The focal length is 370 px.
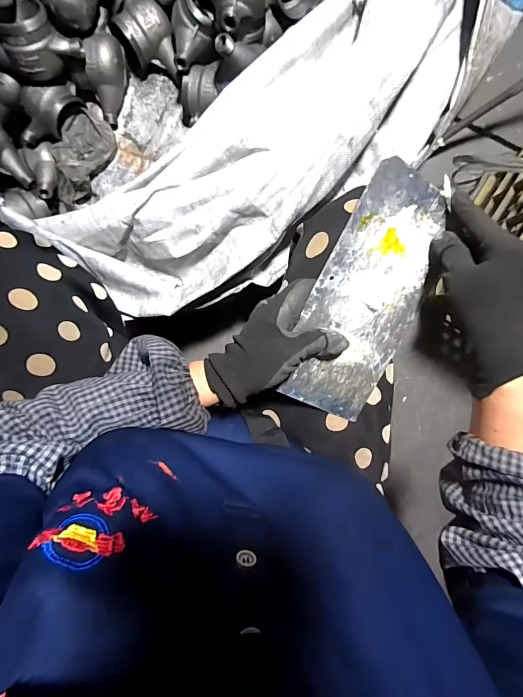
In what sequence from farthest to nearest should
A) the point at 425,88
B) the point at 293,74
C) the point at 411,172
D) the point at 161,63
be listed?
the point at 161,63 > the point at 425,88 > the point at 293,74 > the point at 411,172

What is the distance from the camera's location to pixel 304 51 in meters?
0.473

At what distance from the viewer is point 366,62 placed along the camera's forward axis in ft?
1.477

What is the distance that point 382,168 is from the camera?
1.070 feet

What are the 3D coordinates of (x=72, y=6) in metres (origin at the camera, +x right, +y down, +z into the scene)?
(-0.285, -0.516, 0.554)

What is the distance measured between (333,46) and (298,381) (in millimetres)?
450

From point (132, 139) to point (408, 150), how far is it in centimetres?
49.8

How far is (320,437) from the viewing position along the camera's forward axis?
1.265 ft

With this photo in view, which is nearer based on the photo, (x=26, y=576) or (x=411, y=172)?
(x=26, y=576)

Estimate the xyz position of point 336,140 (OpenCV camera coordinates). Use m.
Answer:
(0.096, -0.265, 0.468)

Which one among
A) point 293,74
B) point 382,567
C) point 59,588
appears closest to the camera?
point 59,588

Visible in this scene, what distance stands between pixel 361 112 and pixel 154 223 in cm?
30.4

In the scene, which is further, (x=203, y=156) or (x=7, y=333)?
(x=203, y=156)

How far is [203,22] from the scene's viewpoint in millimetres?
572

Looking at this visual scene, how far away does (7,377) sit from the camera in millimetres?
406

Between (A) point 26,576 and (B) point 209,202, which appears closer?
(A) point 26,576

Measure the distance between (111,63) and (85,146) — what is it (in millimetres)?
139

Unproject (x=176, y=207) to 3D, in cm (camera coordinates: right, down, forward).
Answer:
(-11.5, -18.9, 49.3)

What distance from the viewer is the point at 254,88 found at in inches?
18.78

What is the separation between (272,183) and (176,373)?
291mm

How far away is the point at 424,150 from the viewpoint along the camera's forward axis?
23.85 inches

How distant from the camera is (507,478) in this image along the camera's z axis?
285 mm
